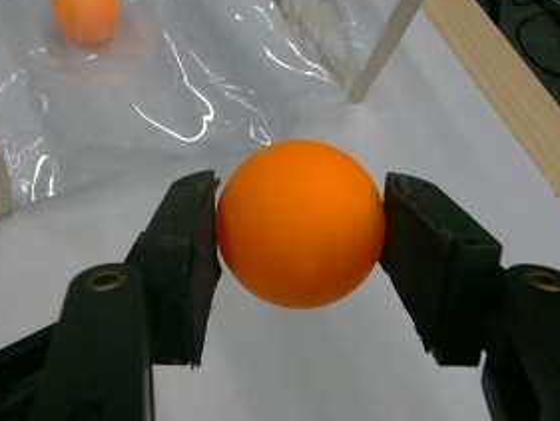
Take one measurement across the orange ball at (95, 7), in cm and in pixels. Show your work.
Actual size ~ 3.9 cm
Opposite edges: (52, 7), (120, 7)
Size in the image = 120 - 52 = 68 px
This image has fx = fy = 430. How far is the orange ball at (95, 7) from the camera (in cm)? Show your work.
Depth = focal length * actual size / size in the image = 430 * 3.9 / 68 = 24.7 cm
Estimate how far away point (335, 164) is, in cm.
8.4
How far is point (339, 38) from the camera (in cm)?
33.1
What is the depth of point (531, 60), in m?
1.382
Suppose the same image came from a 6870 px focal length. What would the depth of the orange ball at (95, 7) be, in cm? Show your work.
Depth = focal length * actual size / size in the image = 6870 * 3.9 / 68 = 394.0 cm
